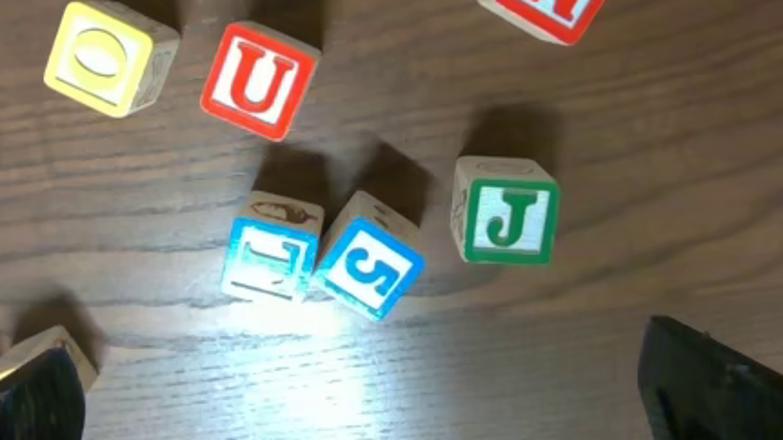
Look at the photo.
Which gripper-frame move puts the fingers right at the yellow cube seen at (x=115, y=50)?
73 mm left, 27 mm up, 115 mm forward
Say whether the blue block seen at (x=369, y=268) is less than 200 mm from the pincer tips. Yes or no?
Yes
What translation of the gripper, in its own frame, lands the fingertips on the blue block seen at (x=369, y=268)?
9 mm right, 46 mm down, 100 mm forward
